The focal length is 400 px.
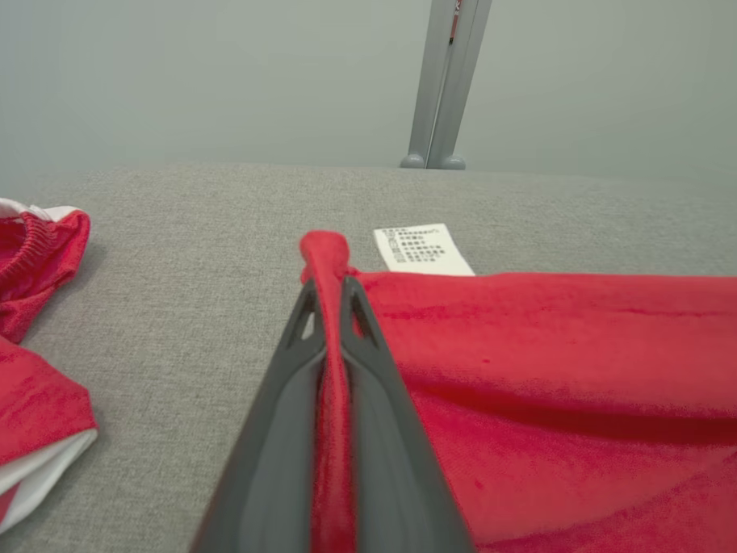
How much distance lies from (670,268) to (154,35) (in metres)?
0.63

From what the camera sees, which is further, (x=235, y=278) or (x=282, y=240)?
(x=282, y=240)

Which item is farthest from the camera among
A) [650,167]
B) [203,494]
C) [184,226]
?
[650,167]

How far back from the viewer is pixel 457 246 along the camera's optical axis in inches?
9.72

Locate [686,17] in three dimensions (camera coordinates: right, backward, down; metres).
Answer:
(0.415, -0.530, -0.338)

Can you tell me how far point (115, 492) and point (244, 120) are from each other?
0.57 meters

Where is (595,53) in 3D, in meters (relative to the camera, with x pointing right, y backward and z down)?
(0.308, -0.556, -0.305)

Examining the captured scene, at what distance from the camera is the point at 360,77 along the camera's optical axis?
55.8 centimetres

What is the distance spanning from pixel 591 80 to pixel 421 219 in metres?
0.48

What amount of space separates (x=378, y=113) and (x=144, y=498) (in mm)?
579

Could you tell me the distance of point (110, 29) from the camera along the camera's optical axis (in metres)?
0.49

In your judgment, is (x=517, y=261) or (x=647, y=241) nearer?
(x=517, y=261)

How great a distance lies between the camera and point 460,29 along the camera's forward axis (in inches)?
20.73

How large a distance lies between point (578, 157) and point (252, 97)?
519 mm

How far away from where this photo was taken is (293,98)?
569 millimetres

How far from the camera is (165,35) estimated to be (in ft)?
1.64

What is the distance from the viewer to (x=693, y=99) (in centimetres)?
60.3

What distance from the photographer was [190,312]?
0.616 ft

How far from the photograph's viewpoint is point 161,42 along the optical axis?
0.50 metres

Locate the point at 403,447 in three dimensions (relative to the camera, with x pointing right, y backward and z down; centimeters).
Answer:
(0.5, -6.3, 2.7)

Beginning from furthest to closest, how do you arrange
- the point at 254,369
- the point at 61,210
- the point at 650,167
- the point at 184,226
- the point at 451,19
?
1. the point at 650,167
2. the point at 451,19
3. the point at 184,226
4. the point at 61,210
5. the point at 254,369

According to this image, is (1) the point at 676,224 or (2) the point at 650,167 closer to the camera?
(1) the point at 676,224

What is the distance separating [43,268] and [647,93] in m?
0.75
